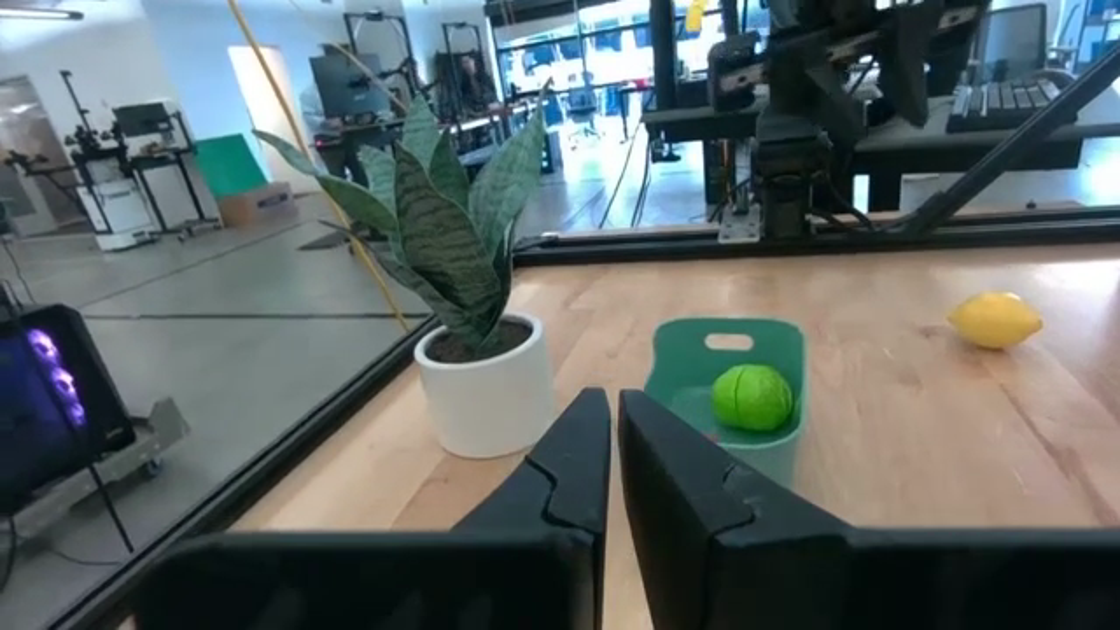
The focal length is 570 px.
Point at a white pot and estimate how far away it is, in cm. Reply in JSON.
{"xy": [492, 403], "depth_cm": 38.4}
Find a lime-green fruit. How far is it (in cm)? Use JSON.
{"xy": [753, 394], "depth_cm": 36.3}
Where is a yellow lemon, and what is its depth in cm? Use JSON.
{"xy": [993, 321], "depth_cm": 41.6}
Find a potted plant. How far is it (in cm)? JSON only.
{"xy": [445, 217], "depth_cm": 32.2}
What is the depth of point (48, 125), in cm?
468.7
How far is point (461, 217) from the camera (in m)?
0.325
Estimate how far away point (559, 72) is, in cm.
438.5
